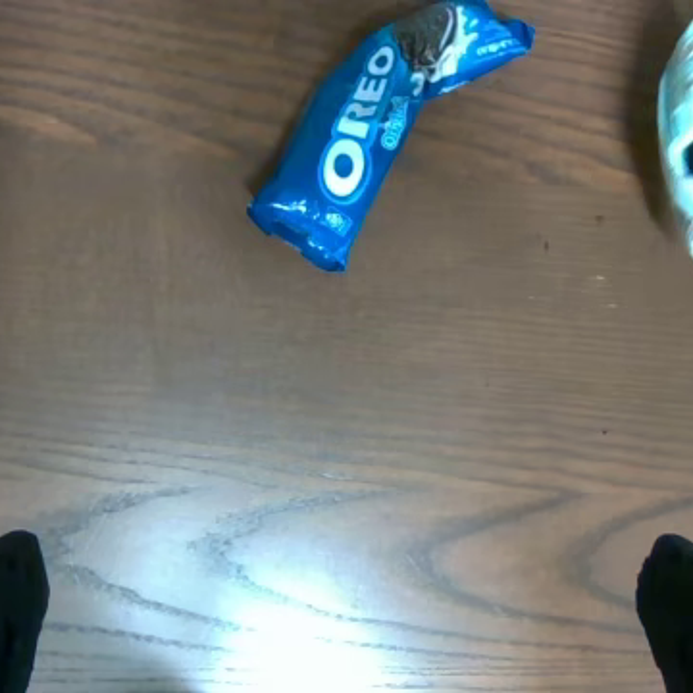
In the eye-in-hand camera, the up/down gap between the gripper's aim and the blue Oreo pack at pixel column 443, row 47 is 7 cm up.
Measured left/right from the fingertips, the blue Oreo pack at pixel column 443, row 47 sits 5 cm to the right.
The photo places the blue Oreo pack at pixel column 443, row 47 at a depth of 32 cm.
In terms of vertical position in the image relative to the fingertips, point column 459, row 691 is further down.
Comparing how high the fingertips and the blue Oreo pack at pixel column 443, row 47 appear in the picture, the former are lower.
